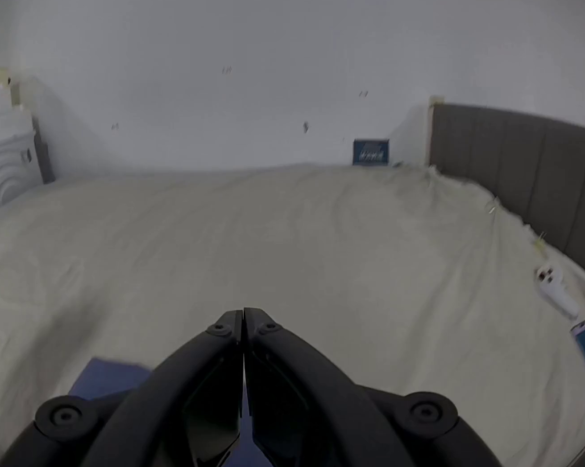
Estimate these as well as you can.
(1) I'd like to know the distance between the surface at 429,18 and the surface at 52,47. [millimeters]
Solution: My estimate is 2092mm.
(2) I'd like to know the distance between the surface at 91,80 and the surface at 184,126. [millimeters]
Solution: My estimate is 643mm.
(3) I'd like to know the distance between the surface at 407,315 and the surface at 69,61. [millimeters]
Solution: My estimate is 1796mm.
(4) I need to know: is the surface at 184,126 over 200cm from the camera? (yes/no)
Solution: no
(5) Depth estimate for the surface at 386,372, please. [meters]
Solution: It's 0.271m away.
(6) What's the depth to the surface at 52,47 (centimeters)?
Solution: About 71.1cm.
